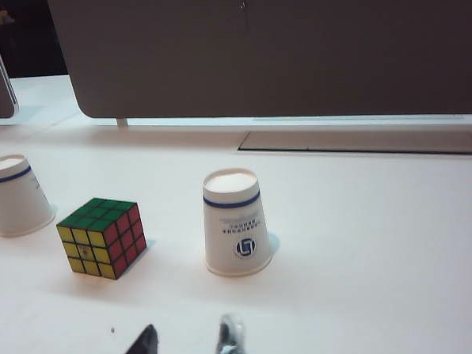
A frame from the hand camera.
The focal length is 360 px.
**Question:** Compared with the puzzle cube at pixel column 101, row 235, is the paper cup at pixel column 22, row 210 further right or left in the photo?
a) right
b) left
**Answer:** b) left

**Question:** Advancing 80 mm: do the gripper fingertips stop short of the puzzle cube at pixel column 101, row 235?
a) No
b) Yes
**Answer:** b) Yes

